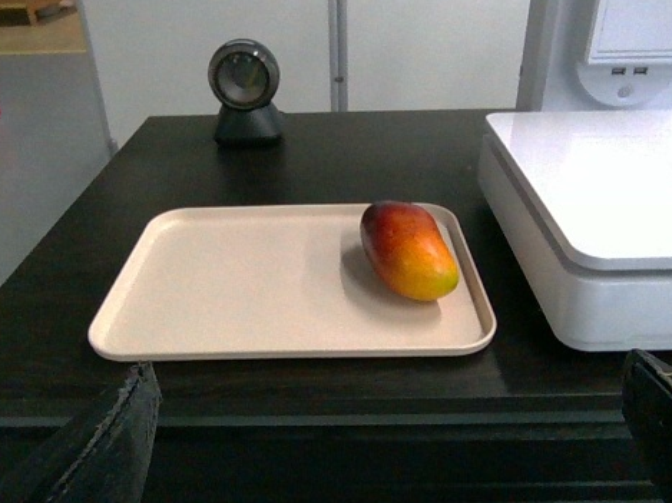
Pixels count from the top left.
How broad is the dark red mango at (409, 251)?
Around 61 mm across.

Out of the dark red mango at (409, 251) and the round barcode scanner at (247, 89), which is closer in?
The dark red mango is in front.

Give me the range from the camera to the beige tray at (250, 294).
Approximately 484 mm.

